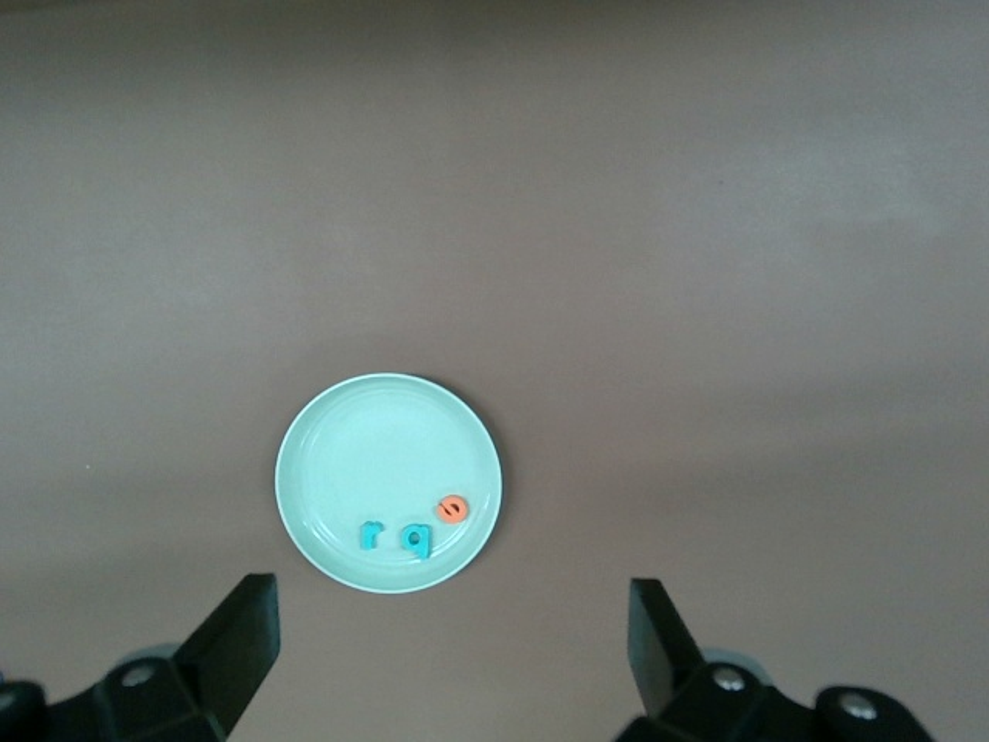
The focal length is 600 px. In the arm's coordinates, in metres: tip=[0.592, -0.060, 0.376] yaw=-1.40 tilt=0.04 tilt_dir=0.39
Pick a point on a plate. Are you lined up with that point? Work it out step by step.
Plate: pixel (387, 444)
Where the gripper would land: (486, 407)
Gap right in the picture ≈ -0.090 m
Gap up in the picture ≈ -0.032 m
Picture right, in the arm's axes = (cos(yaw), sin(yaw)) = (cos(-1.40), sin(-1.40)) = (0.170, -0.985)
Picture up, in the arm's axes = (-sin(yaw), cos(yaw)) = (0.985, 0.170)
Move = gap right × picture right + gap up × picture up = -0.090 × (0.170, -0.985) + (-0.032) × (0.985, 0.170) = (-0.047, 0.083) m
New position = tip + move = (0.592, -0.060) + (-0.047, 0.083) = (0.545, 0.023) m
Length of the move = √((-0.047)² + 0.083²) = 0.095 m
Lined up (within 0.02 m)? 0.095 ≥ 0.02, so no
